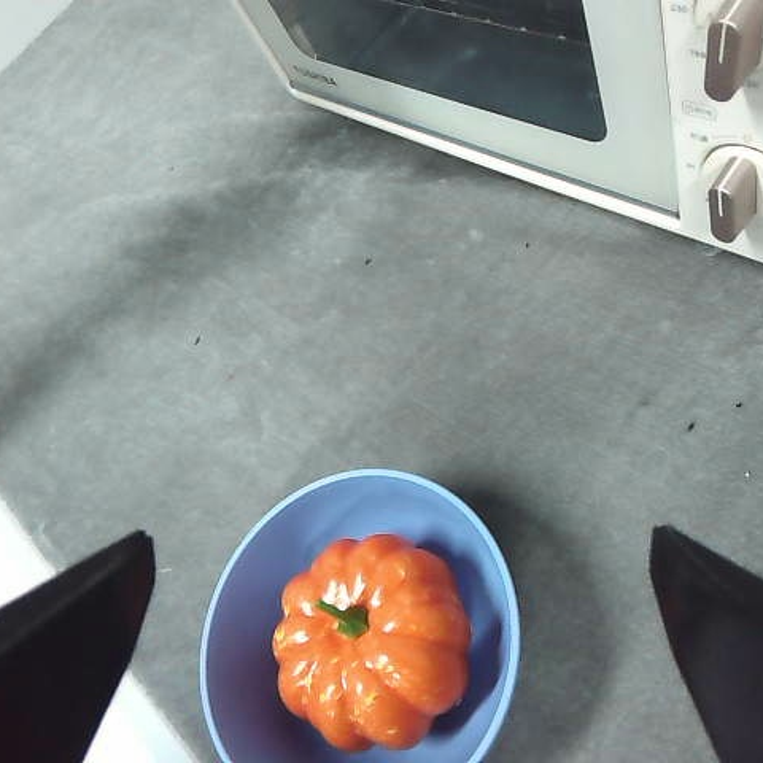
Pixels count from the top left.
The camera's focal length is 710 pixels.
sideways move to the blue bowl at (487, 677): right: 4 centimeters
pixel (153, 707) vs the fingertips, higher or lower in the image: lower
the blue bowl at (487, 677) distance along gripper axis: 13 centimeters
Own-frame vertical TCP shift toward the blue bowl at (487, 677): down
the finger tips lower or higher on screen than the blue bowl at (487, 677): higher
